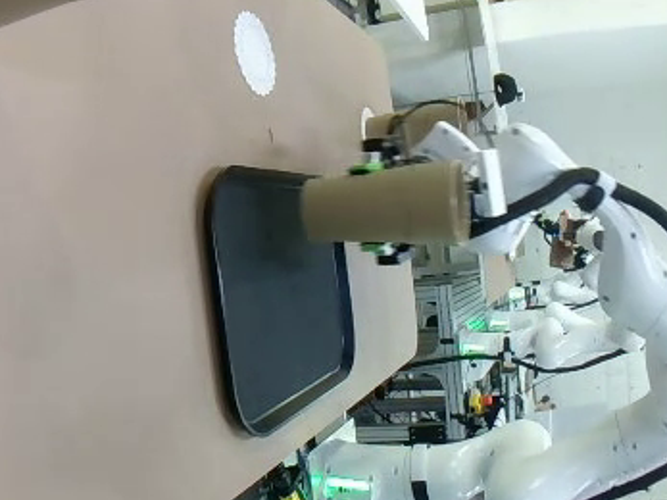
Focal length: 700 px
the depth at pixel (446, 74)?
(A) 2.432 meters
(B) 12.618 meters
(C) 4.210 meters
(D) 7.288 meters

(C)

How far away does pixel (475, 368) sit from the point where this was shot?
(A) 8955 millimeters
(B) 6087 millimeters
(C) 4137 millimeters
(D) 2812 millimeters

(D)

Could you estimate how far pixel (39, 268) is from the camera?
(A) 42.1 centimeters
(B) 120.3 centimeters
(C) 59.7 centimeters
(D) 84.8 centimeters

(A)

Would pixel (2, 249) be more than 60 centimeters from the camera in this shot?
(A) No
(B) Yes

(A)

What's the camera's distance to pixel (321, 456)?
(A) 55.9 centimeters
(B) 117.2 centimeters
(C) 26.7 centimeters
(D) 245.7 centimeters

(B)

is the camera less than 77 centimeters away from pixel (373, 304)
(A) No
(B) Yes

(A)

